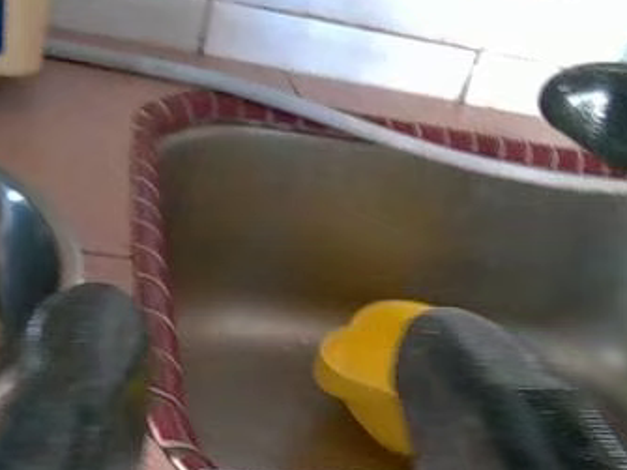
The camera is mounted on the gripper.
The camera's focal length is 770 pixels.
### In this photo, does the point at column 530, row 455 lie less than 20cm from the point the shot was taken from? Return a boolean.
true

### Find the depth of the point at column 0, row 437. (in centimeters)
6.6cm or so.

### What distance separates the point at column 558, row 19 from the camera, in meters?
Its depth is about 0.570m.

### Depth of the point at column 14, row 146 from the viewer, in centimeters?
It's roughly 31.8cm from the lens.

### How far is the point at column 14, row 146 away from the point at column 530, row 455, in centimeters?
Best guess: 29.6cm.

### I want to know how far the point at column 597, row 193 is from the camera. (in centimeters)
Around 51.8cm.

